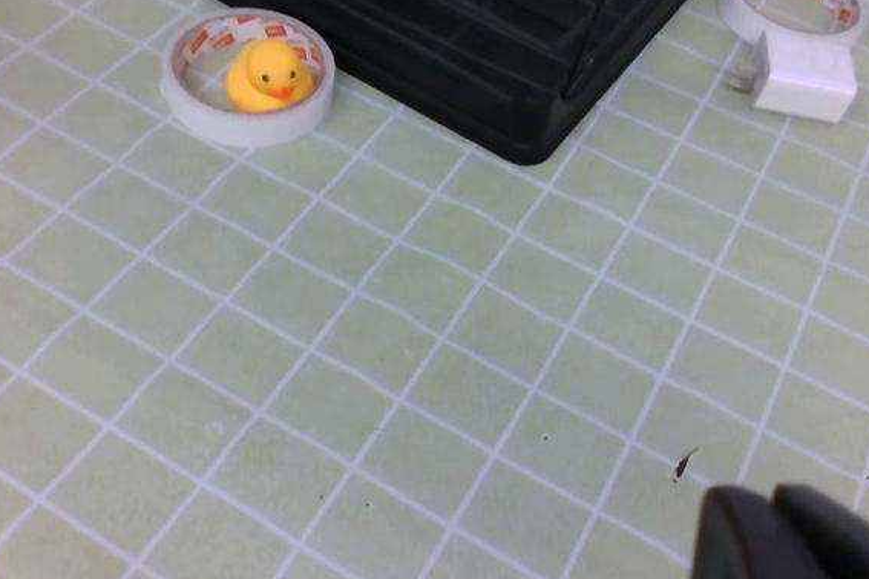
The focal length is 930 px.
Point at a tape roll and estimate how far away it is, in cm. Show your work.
Location: (249, 129)
Endpoints: (161, 77), (334, 77)
Size in pixels = 334 - 161 = 173 px
Physical size ≈ 9.3 cm
Depth = focal length · physical size / size in pixels = 930 · 9.3 / 173 = 50.0 cm
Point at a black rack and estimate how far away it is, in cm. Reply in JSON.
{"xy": [523, 8], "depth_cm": 58.0}
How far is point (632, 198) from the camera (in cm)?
51.3
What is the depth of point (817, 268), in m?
0.498
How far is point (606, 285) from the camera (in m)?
0.474
